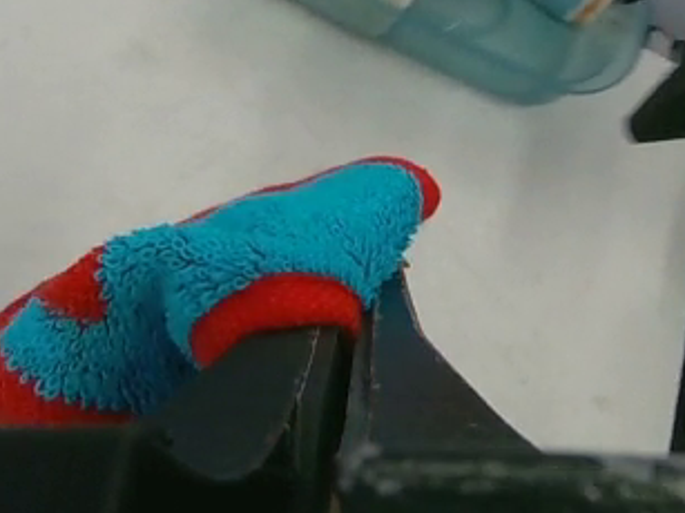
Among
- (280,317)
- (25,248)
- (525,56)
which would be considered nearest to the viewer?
(280,317)

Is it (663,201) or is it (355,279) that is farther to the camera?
(663,201)

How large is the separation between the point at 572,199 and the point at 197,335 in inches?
23.61

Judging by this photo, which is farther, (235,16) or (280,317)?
(235,16)

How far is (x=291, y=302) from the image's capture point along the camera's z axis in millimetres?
108

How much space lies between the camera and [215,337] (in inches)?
4.23

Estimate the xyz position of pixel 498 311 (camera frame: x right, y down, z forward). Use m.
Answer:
(0.110, 0.038, 0.620)

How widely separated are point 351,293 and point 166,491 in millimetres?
73

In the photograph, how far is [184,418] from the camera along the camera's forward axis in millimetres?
82

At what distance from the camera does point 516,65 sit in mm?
694

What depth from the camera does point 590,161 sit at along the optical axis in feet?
2.273

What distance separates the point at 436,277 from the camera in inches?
24.20

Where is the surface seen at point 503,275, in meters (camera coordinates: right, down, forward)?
(0.116, 0.013, 0.631)

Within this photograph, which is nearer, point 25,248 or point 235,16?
point 25,248

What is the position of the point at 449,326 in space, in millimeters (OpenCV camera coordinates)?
(74, 47, 604)

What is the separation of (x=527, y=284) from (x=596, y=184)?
0.378ft

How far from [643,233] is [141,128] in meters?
0.389

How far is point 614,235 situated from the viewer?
2.207ft

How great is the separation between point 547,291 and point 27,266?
1.159ft

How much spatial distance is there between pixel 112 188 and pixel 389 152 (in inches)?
7.78

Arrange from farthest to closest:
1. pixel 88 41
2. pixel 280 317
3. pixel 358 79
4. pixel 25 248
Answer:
pixel 358 79 > pixel 88 41 > pixel 25 248 > pixel 280 317

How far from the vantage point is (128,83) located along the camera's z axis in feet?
1.963

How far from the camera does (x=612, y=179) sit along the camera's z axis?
69.3 centimetres
